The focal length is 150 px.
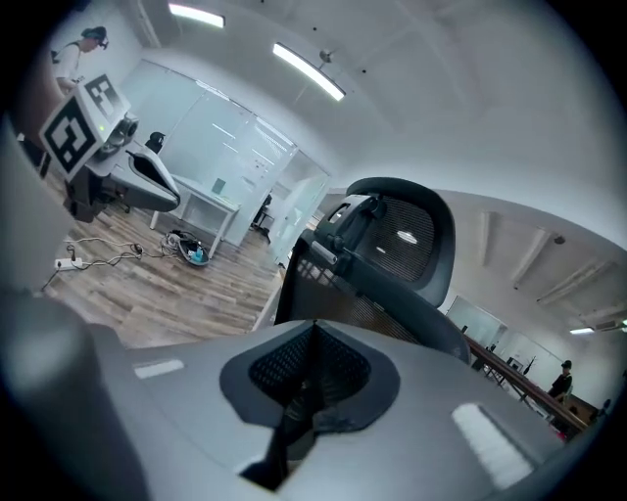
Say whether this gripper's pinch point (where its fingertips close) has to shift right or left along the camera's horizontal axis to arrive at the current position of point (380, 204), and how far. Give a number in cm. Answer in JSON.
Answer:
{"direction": "right", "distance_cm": 12.7}

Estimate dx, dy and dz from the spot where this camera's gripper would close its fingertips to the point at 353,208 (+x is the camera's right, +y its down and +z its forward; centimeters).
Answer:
(7.2, -12.2, 14.0)

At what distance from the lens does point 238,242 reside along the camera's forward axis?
2.774 meters

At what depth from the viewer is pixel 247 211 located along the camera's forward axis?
266.8 centimetres

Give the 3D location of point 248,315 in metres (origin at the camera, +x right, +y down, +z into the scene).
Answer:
(-0.679, 0.680, 1.349)

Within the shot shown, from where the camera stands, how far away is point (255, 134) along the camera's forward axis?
224.0 cm

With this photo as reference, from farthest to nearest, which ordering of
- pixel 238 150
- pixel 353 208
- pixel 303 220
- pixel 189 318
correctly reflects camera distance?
pixel 303 220 → pixel 238 150 → pixel 189 318 → pixel 353 208

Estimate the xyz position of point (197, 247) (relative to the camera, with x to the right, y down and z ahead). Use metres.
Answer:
(-1.407, -0.018, 1.492)

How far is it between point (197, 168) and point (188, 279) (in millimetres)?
2059

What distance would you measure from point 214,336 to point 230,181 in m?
2.504

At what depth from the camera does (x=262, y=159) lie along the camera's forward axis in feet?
8.076

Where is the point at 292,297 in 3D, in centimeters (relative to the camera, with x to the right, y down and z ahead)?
(-7.7, 16.7, 48.2)

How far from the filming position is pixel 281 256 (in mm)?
3293

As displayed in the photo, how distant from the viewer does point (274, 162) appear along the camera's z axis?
2.585m

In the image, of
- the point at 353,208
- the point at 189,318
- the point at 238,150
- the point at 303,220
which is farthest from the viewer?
the point at 303,220

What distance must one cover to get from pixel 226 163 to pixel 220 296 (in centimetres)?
228.1

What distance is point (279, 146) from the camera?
98.69 inches

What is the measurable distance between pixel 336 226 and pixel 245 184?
9.361ft

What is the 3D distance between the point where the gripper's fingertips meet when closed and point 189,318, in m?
1.305

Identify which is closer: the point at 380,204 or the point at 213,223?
the point at 380,204

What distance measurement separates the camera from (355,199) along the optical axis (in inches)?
10.03

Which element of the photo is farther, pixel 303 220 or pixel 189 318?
pixel 303 220

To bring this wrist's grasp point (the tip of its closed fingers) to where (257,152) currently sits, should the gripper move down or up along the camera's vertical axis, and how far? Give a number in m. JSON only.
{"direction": "up", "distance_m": 1.862}

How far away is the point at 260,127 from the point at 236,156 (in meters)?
0.713

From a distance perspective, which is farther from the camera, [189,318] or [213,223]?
[213,223]

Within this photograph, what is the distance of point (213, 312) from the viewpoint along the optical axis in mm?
1084

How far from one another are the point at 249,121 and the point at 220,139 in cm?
62.0
